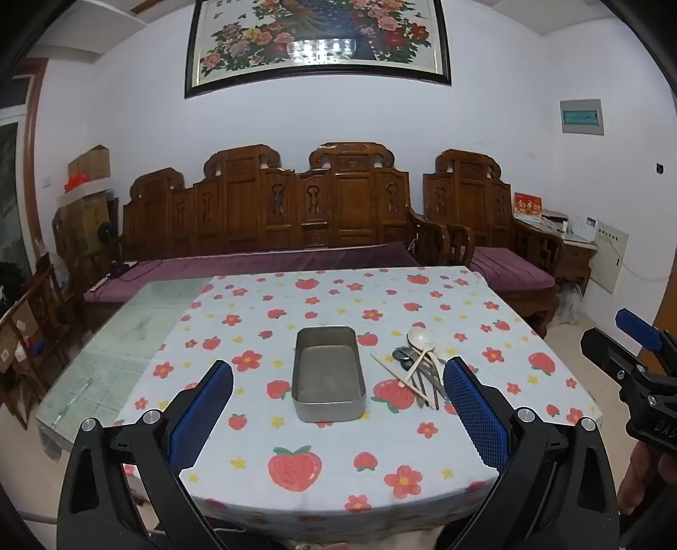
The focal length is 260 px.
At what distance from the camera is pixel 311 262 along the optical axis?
135.2cm

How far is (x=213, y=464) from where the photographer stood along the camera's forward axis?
30.6cm

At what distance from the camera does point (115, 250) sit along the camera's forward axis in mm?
1410

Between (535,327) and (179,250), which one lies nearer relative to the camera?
(535,327)

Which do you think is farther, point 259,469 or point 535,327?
point 535,327

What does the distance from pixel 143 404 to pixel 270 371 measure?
29.8cm

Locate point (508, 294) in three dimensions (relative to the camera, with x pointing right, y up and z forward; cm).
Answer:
(83.0, -3.1, 107.5)

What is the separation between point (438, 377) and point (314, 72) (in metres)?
1.73

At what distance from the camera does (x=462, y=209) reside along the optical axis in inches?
60.50

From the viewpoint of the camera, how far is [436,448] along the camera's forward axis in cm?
33.5

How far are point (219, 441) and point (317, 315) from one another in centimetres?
42.3

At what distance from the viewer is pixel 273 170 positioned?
1.46m

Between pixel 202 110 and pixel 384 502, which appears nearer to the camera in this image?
pixel 384 502

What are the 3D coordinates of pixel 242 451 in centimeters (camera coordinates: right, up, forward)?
(-15.3, -26.1, 33.7)

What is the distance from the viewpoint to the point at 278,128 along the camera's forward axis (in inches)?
54.28

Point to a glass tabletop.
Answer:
(114, 339)

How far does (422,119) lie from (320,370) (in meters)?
1.62

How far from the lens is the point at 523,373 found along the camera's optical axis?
447 millimetres
